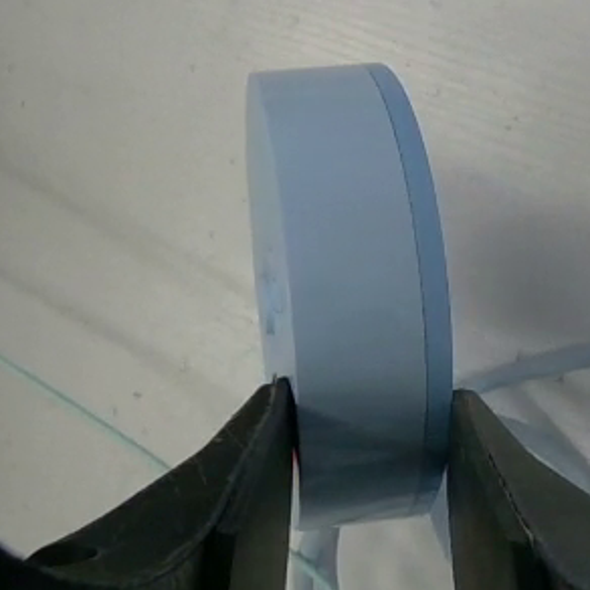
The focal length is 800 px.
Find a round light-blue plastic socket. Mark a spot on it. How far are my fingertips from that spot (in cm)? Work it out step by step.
Where the fingertips would meet: pixel (372, 407), depth ≈ 14.9 cm
Round light-blue plastic socket: pixel (348, 243), depth ≈ 13.4 cm
Forward = object depth − fingertip depth = 13.4 − 14.9 = -1.5 cm
Right of the fingertips ≈ -0.4 cm
Down from the fingertips ≈ -2.9 cm
Straight-line distance = √(forward² + right² + down²) = √((-1.5)² + (-0.4)² + (-2.9)²) = 3.3 cm
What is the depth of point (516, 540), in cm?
8.1
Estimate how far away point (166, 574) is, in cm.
6.4
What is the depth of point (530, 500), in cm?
9.1
